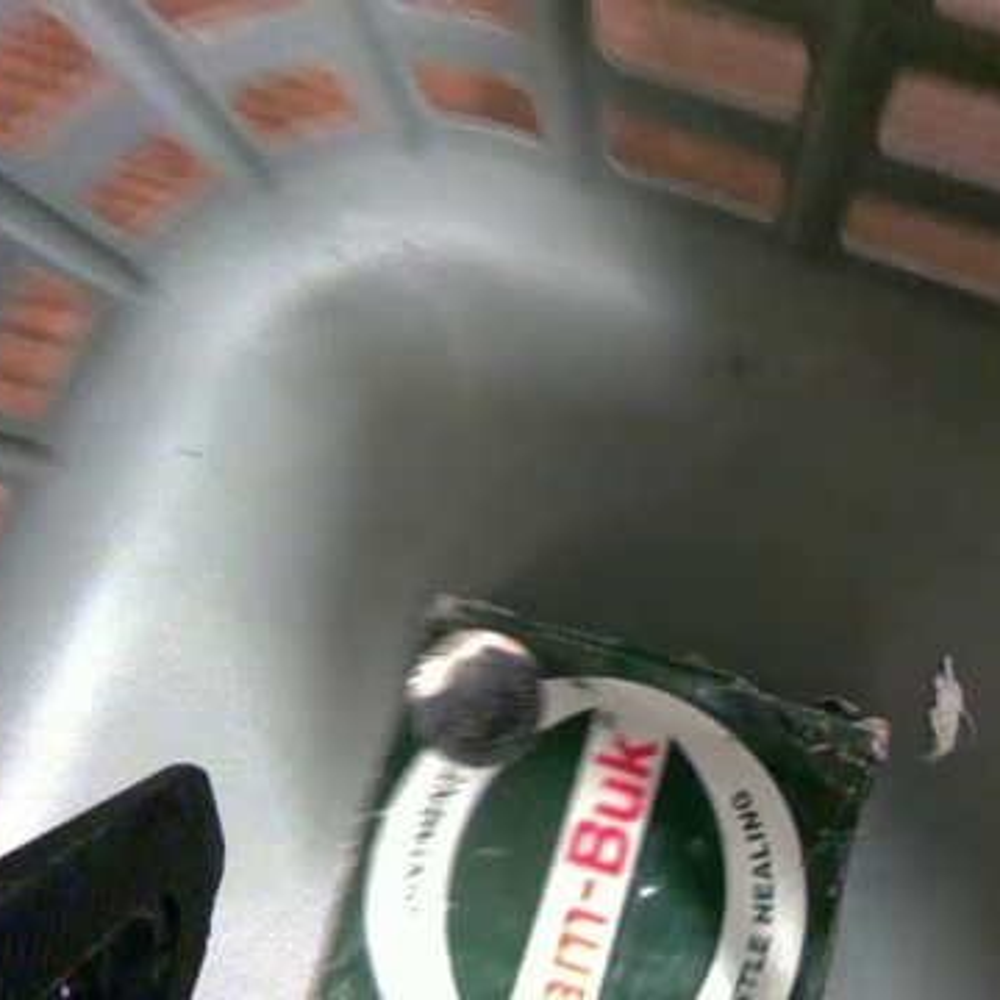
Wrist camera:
What's the distance from my viewpoint to the green packet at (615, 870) (millimetres)? A rough figure will do.
116
In the gripper's frame of reference, is the green packet up or down from the jaws' axis, and how much (millimetres)? A rough figure will do.
down 21
